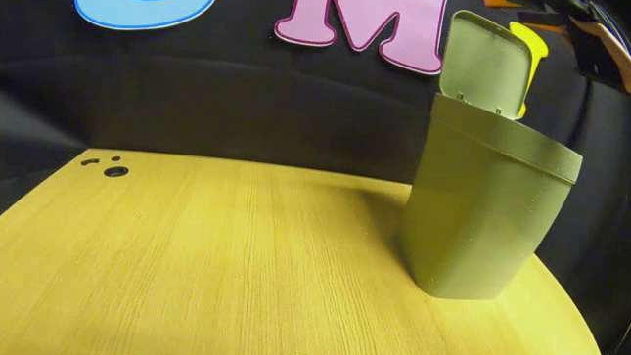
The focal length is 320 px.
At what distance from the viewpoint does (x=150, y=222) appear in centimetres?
42.1

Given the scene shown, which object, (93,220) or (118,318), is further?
(93,220)

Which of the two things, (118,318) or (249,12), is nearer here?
(118,318)

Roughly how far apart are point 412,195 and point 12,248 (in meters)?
0.637

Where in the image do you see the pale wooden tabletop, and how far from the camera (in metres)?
(211,257), 0.384 metres

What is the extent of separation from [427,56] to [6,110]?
93.8 centimetres

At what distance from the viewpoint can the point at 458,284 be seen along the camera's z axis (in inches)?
15.66

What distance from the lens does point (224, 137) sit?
0.648 m

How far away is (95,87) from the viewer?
0.514 meters

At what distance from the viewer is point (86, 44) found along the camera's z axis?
45.5 cm

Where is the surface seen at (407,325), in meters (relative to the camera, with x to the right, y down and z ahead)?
(0.131, 0.198, 0.346)

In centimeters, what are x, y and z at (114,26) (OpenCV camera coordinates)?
(-34.0, -35.5, 45.0)

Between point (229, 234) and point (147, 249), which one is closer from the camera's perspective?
point (147, 249)

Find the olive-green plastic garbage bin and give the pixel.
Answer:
(486,208)

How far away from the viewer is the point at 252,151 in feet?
2.217

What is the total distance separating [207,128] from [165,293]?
43.1cm

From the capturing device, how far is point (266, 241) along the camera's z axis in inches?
17.83

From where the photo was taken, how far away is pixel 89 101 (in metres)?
0.526

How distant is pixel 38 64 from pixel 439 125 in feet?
2.524
